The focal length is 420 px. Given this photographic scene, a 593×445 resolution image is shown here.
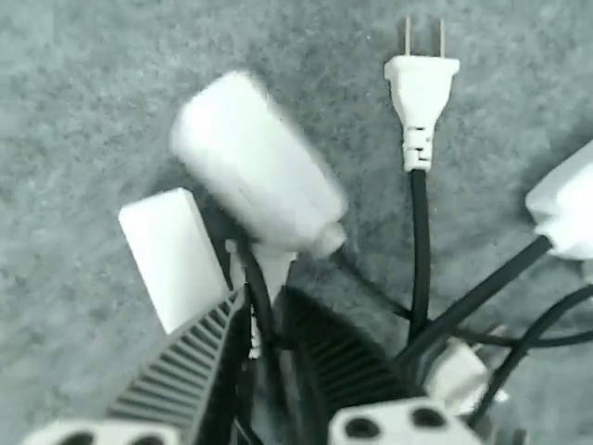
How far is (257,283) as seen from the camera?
129mm

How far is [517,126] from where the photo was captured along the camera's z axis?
15.9 cm

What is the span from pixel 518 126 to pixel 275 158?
0.322 feet

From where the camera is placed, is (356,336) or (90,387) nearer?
(356,336)

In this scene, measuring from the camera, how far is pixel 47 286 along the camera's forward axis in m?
0.145

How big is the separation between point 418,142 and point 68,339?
141mm

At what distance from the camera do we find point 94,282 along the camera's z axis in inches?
5.75

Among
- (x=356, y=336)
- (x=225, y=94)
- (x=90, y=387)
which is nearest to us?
(x=356, y=336)

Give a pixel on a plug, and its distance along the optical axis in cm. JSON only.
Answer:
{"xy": [275, 266], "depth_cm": 13.5}

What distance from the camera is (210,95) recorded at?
0.124 metres

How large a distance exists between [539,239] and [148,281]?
0.419ft

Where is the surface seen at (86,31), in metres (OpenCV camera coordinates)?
(-0.074, -0.069, 0.150)

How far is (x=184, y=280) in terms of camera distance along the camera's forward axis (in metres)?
0.117

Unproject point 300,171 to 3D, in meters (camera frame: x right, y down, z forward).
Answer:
(0.002, -0.015, 0.125)

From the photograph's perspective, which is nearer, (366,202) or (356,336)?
(356,336)

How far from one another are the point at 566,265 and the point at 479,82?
76mm

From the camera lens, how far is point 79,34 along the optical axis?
14.9 cm

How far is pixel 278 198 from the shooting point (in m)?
0.125
